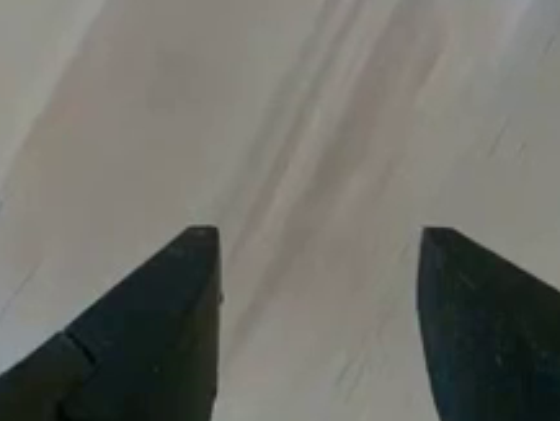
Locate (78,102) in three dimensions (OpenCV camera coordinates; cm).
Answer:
(-4.9, -2.6, 19.9)

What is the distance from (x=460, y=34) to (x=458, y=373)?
129 mm

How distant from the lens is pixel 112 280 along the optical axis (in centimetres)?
20.2

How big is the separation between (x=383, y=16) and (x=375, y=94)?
0.019m

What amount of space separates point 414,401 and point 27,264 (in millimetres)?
98

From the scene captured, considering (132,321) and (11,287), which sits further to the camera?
(11,287)

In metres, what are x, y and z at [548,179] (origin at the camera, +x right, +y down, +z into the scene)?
(0.065, -0.008, 0.206)

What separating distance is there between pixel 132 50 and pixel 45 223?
0.047m

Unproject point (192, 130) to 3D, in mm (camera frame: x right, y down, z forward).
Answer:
(-21, -20, 201)

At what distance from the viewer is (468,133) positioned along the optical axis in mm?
205

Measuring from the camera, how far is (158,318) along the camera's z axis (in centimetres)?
7.8

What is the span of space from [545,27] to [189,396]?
0.157m

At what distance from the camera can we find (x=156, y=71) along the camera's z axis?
0.656 feet

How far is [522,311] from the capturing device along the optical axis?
8.2cm

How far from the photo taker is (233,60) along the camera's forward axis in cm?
20.1

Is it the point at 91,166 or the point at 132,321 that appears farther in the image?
the point at 91,166

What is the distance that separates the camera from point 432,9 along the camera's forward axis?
20.3 cm

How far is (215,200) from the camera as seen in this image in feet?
0.663

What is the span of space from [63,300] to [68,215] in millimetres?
20

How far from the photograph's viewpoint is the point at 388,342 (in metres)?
0.206
